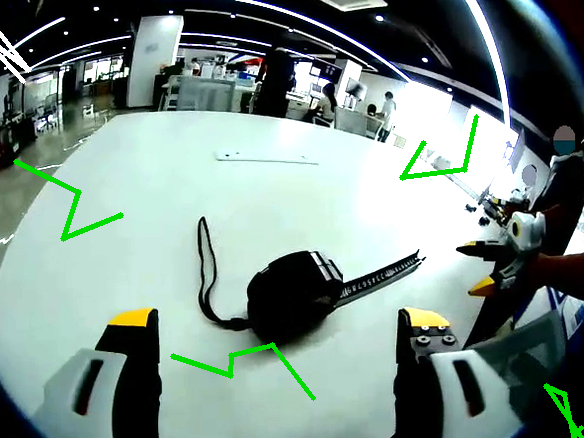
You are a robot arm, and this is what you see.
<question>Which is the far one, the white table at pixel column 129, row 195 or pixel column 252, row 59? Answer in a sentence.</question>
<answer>Of the white table at pixel column 129, row 195 and pixel column 252, row 59, the more remote from the camera is pixel column 252, row 59.</answer>
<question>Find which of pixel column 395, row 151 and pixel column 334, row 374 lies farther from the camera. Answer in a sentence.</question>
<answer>Of pixel column 395, row 151 and pixel column 334, row 374, the one with the larger depth is pixel column 395, row 151.</answer>
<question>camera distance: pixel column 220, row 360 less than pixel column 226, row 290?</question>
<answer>Yes</answer>
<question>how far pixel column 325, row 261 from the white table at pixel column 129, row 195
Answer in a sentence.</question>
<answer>Pixel column 325, row 261 and the white table at pixel column 129, row 195 sit about 33.0 cm from each other.</answer>
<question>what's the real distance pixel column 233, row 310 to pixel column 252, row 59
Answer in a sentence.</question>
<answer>The segment joining pixel column 233, row 310 and pixel column 252, row 59 has a length of 665.1 cm.</answer>
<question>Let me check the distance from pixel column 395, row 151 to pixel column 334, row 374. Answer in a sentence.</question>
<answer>The segment joining pixel column 395, row 151 and pixel column 334, row 374 has a length of 161.6 cm.</answer>
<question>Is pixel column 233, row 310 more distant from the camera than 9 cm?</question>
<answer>Yes</answer>
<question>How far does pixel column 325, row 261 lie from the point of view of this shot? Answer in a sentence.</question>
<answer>The distance from the camera to pixel column 325, row 261 is 17.6 cm.</answer>
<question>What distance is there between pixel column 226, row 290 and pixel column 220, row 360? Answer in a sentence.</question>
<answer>The segment joining pixel column 226, row 290 and pixel column 220, row 360 has a length of 8.0 cm.</answer>
